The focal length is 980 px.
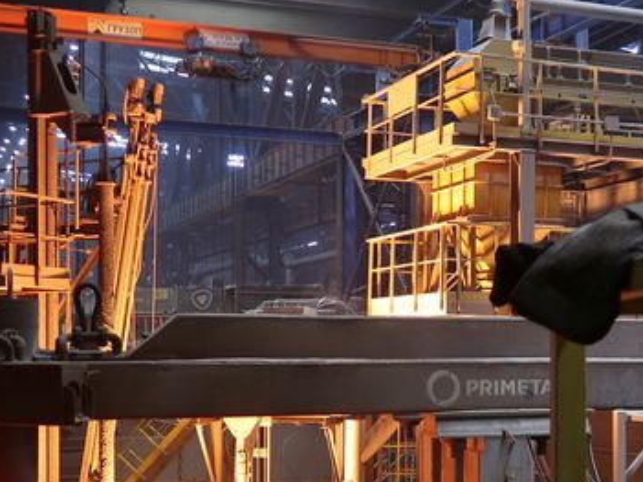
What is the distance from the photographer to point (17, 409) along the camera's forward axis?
6.03m

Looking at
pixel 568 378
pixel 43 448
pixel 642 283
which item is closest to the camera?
pixel 642 283

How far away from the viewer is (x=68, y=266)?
16690mm

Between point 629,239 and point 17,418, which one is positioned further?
point 17,418

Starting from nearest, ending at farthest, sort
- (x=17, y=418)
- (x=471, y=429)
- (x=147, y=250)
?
(x=17, y=418), (x=471, y=429), (x=147, y=250)

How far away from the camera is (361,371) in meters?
6.57

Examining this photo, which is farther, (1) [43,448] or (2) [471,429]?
(1) [43,448]

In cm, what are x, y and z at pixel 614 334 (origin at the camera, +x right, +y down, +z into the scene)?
(230, 73, 756)

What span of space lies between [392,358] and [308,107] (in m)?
27.2

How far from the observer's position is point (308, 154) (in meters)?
32.9

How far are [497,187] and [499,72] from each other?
1873 millimetres

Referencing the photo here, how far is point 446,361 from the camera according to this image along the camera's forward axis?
6968 millimetres

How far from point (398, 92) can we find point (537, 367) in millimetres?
10108

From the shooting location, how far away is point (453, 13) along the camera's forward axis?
864 inches

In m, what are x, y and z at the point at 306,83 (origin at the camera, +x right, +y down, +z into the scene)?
(-0.49, -5.46, 34.21)

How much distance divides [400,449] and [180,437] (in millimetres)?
4738

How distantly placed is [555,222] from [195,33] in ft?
28.6

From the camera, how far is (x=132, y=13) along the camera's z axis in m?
20.1

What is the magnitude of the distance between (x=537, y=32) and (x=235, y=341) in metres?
17.8

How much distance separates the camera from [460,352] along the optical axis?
724 centimetres

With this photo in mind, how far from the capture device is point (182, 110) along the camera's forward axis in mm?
45269

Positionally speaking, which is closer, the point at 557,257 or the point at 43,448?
the point at 557,257

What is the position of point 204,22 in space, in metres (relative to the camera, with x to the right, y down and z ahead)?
(-2.40, -4.49, 20.50)
